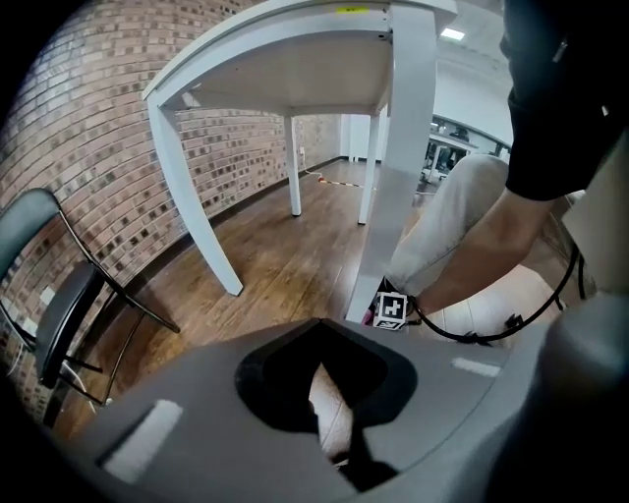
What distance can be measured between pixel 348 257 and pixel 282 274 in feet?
1.151

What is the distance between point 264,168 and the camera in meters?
1.349

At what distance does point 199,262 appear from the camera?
747mm

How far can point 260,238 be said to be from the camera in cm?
92.3

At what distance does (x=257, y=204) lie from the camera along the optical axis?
1.326 meters

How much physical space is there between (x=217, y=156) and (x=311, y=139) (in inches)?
62.19

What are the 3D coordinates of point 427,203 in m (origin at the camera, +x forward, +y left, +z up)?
(1.392, -1.216, 0.471)

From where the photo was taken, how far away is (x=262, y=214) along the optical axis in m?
1.171

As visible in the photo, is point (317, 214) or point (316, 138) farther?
point (316, 138)

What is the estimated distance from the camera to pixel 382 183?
17.4 centimetres

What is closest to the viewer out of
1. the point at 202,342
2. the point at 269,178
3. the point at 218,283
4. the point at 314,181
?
the point at 202,342

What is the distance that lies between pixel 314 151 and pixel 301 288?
7.561 ft

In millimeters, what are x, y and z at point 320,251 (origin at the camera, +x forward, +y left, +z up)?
(821, -20, -27)

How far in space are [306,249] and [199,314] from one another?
624 mm

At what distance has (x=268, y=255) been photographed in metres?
0.796

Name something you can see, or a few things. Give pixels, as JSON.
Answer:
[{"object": "white table", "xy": [294, 68]}, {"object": "brick wall", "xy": [88, 128]}, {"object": "dark chair", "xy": [58, 296]}]

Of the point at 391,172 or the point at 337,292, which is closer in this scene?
the point at 391,172

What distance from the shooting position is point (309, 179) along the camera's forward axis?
1967mm
